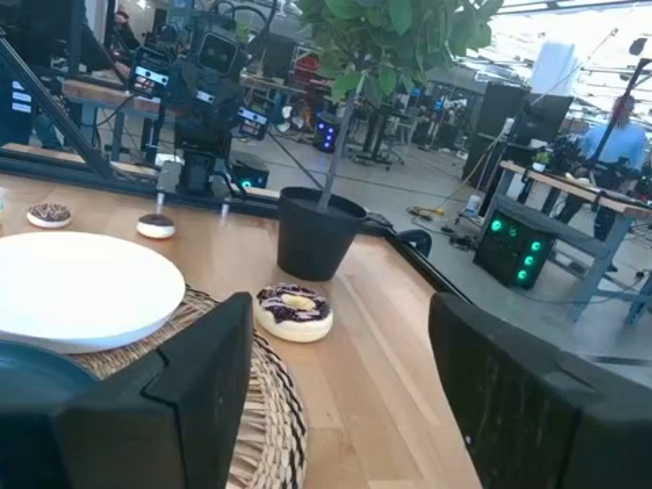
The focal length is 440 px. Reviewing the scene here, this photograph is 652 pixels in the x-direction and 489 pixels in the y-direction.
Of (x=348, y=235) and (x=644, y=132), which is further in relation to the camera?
(x=644, y=132)

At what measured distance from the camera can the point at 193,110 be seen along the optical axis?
0.548 meters

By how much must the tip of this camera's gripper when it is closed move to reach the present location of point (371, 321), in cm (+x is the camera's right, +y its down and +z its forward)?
(5.1, 7.3, 42.4)

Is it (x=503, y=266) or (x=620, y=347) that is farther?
(x=503, y=266)

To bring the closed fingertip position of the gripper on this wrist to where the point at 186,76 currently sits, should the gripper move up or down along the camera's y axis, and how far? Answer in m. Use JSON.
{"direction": "up", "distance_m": 0.224}

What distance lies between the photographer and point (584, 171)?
355.0 cm

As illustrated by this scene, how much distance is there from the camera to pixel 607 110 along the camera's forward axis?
12.530 ft

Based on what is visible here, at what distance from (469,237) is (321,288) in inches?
156.90

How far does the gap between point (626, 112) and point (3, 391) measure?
177.89 inches

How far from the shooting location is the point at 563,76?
162.05 inches

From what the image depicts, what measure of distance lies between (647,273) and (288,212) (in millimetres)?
4241

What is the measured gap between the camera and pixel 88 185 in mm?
694

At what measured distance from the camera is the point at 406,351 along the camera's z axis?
49.2 cm

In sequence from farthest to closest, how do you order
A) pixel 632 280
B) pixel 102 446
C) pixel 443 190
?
pixel 443 190 > pixel 632 280 > pixel 102 446

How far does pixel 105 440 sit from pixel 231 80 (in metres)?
0.579

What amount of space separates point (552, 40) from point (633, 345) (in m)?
2.731

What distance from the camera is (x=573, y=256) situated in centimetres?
404.3

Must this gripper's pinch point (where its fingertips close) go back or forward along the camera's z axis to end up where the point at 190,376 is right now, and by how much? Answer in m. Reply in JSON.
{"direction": "back", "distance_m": 0.045}

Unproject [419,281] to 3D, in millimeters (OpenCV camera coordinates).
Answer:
(143, 58, 699)

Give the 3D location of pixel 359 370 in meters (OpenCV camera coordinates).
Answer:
(0.031, 0.122, 0.432)

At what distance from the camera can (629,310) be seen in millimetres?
3911

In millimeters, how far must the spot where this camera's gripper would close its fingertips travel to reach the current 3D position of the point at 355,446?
265

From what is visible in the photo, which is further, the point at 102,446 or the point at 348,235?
the point at 348,235

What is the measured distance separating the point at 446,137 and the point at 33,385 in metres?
4.656

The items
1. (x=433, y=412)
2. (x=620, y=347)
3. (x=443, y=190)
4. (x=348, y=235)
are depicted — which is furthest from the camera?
(x=443, y=190)

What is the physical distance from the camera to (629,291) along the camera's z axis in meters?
3.799

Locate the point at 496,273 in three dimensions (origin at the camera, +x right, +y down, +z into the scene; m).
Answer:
(1.462, 0.253, 3.934)
